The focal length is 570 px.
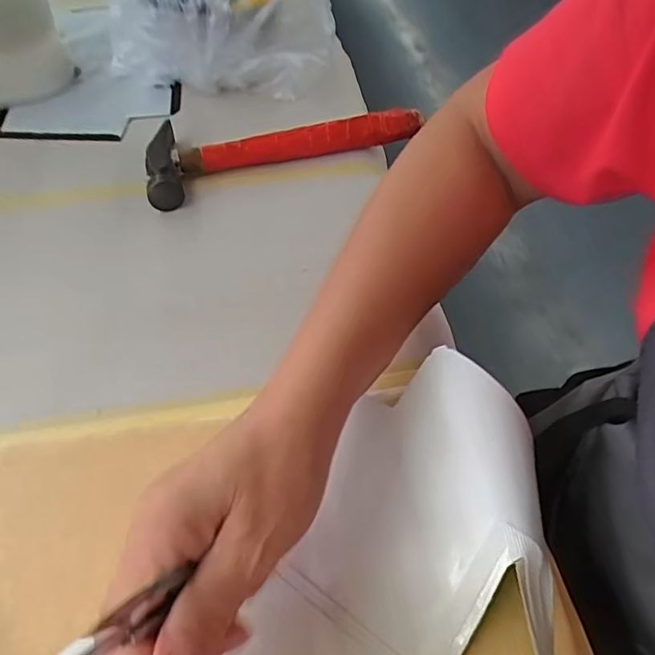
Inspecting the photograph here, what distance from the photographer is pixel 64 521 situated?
0.31 metres

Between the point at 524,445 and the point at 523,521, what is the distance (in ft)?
0.12

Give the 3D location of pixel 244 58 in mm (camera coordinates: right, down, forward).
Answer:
(-76, -248, 525)

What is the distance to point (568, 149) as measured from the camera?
286 mm

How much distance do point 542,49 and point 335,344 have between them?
0.591 ft

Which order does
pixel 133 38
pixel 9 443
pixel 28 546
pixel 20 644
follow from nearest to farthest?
1. pixel 20 644
2. pixel 28 546
3. pixel 9 443
4. pixel 133 38

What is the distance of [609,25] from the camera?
0.822 feet

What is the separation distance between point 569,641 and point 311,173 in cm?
38.2

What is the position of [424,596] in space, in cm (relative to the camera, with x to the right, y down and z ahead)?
(4.6, 12.9, 27.4)

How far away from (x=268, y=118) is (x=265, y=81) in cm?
4.2

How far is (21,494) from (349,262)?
0.22m

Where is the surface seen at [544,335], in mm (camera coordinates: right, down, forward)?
(516, 20, 1357)

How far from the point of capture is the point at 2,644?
0.890ft

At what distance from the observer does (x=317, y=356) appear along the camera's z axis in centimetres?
28.3

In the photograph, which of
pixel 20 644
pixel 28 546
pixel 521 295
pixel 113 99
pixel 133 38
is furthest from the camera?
pixel 521 295

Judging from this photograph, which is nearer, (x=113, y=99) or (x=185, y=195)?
(x=185, y=195)

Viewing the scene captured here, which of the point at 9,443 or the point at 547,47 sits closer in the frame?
the point at 547,47

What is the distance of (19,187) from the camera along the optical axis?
1.561 ft

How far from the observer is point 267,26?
51.8cm

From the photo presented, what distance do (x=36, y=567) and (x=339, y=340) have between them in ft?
0.64

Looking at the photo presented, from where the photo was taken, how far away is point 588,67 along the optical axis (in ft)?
0.84

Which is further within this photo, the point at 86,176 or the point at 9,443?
the point at 86,176

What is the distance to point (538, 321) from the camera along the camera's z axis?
1336mm
